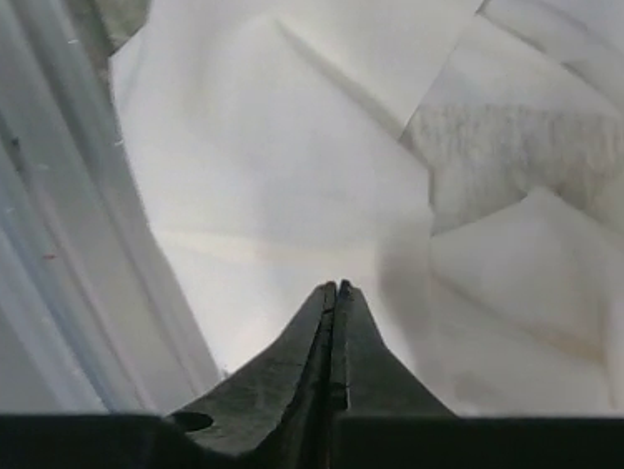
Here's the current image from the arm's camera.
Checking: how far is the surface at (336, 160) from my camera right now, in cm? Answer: 16.5 cm
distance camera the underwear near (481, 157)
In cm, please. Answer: 15.2 cm
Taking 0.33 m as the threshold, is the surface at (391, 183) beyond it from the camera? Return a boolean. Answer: False
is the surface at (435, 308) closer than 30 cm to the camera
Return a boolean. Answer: True
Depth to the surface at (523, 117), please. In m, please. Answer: 0.146 m
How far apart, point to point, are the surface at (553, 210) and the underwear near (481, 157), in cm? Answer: 2.1 cm
